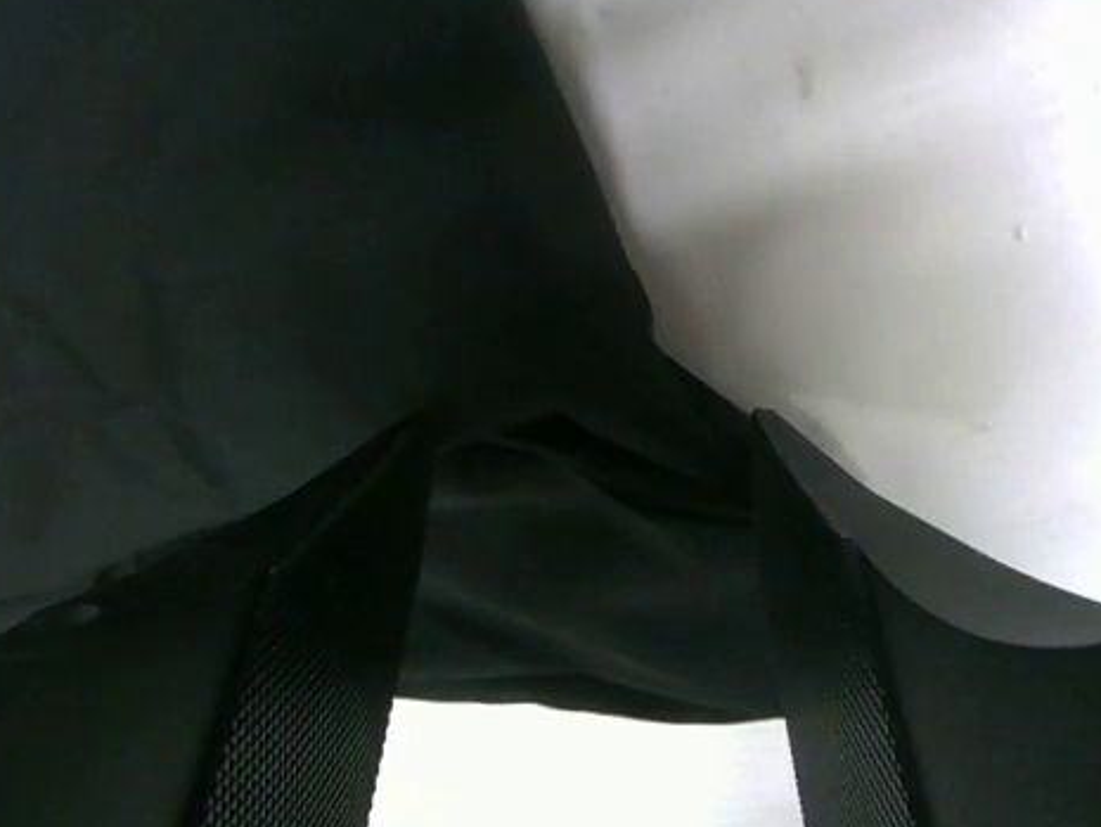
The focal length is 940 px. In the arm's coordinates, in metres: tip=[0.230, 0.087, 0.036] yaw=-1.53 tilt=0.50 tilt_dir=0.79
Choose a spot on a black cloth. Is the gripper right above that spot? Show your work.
Black cloth: pixel (226, 188)
Spot straight below the gripper: (624, 378)
Gap right in the image ≈ -0.073 m
Gap up in the image ≈ 0.030 m
Image right, in the arm's axes = (cos(yaw), sin(yaw)) = (cos(-1.53), sin(-1.53)) = (0.041, -0.999)
Image up, in the arm's axes = (-sin(yaw), cos(yaw)) = (0.999, 0.041)
Move = gap right × image right + gap up × image up = -0.073 × (0.041, -0.999) + 0.030 × (0.999, 0.041) = (0.027, 0.074) m
New position = tip + move = (0.230, 0.087) + (0.027, 0.074) = (0.257, 0.161) m
Length of the move = √(0.027² + 0.074²) = 0.079 m
Lined up (within 0.02 m)? 0.079 ≥ 0.02, so no
